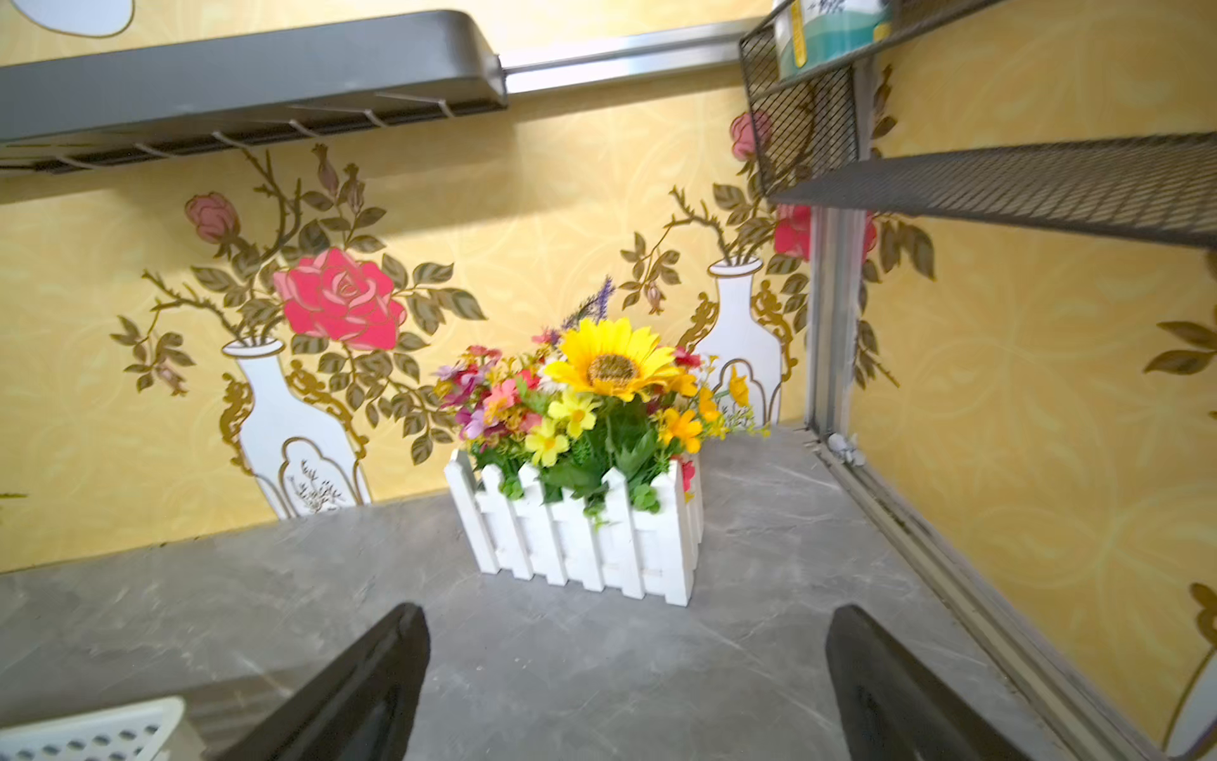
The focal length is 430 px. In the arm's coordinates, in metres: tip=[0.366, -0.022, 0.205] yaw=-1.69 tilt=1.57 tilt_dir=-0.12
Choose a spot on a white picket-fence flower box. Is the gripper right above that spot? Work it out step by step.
White picket-fence flower box: pixel (585, 547)
Going straight down, the gripper lands: below the picture
Offset right in the picture: about -0.053 m
Offset up in the picture: about 0.195 m
Picture right, in the arm's axes = (cos(yaw), sin(yaw)) = (cos(-1.69), sin(-1.69)) = (-0.119, -0.993)
Picture up, in the arm's axes = (-sin(yaw), cos(yaw)) = (0.993, -0.119)
Move = offset right * picture right + offset up * picture up = -0.053 * (-0.119, -0.993) + 0.195 * (0.993, -0.119) = (0.200, 0.029) m
New position = tip + move = (0.366, -0.022) + (0.200, 0.029) = (0.566, 0.007) m
Distance to move = sqrt(0.200^2 + 0.029^2) = 0.202 m
Lined up (within 0.02 m)? 0.202 >= 0.02, so no
